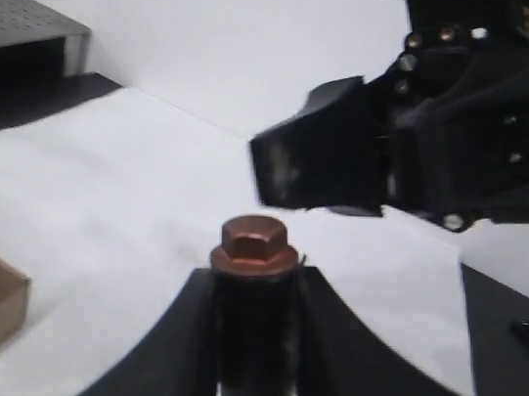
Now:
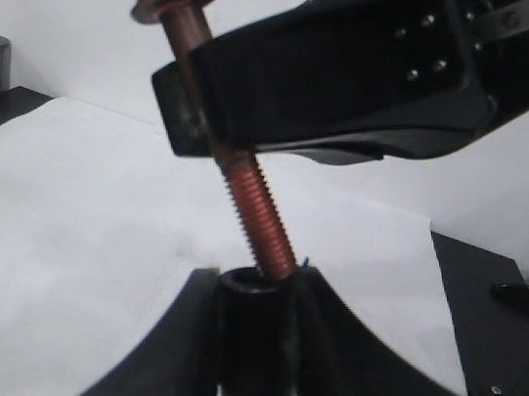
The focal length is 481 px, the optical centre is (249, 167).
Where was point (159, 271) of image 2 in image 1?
[203, 255]
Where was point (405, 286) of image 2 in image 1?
[428, 307]
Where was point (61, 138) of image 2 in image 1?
[126, 124]
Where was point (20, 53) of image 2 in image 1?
[99, 42]
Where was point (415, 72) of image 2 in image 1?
moved
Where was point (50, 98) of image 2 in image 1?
[121, 87]
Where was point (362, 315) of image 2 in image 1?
[384, 326]
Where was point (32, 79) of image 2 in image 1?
[107, 68]
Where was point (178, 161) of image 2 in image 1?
[227, 160]
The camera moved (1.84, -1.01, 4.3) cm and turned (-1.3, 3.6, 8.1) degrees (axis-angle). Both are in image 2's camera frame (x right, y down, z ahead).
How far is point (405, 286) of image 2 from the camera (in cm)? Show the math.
In image 1: (428, 307)
Lens distortion: small
With the camera's turn undone = (428, 307) rotated by (1.3, -3.6, -8.1) degrees = (410, 269)
Disparity in y = 269 - 286 = -17 px
Pixels from centre = 269 - 167 = 102 px
Depth = (focal length × move down - pixels from centre × move ahead) / disparity = (481 × (-1.01) - 102 × 4.3) / (-17) = (-485.81 - 438.6) / (-17) = -924.41 / (-17) = 54.4 cm
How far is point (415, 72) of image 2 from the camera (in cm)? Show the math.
In image 1: it moved, so can't triangulate
Depth ≈ 12.0 cm
